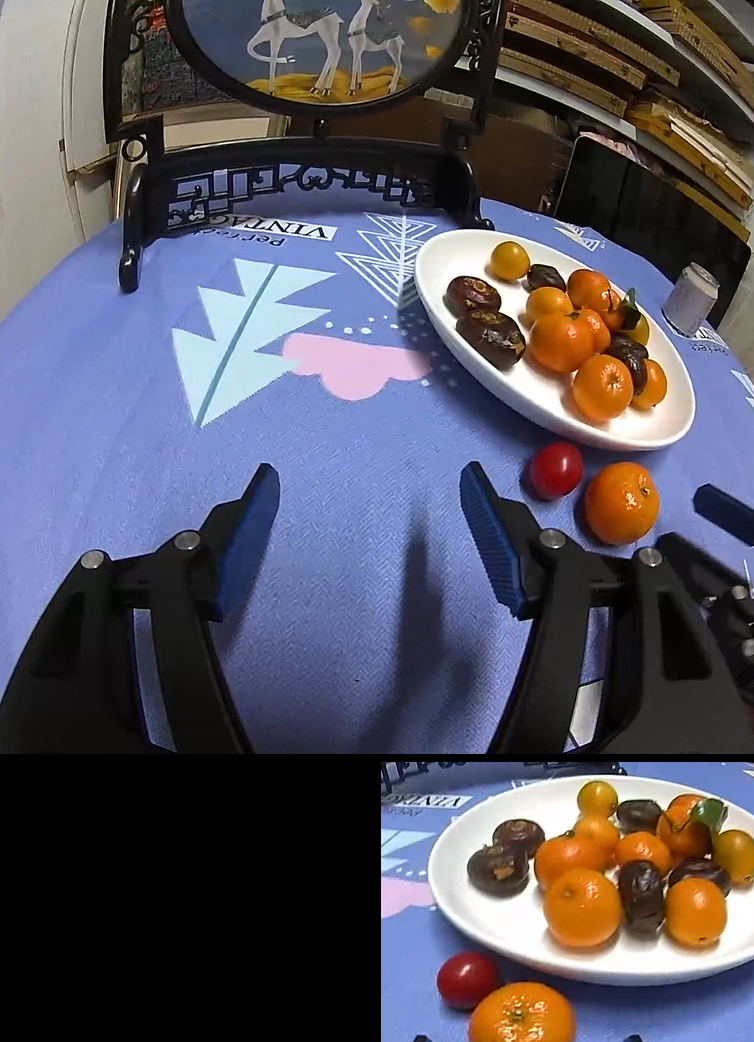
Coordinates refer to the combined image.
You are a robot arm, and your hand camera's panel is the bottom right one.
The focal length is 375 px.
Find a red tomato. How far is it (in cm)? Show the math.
Location: (466, 979)
Edge pixels: (443, 1001), (488, 959)
Apparent size = sqrt((488 - 443)**2 + (1001 - 959)**2) = 62 px
True size ~ 3.1 cm
Distance = focal length * true size / apparent size = 375 * 3.1 / 62 = 18.8 cm
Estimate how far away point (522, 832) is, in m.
0.270
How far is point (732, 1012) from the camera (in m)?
0.169
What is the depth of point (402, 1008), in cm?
19.7
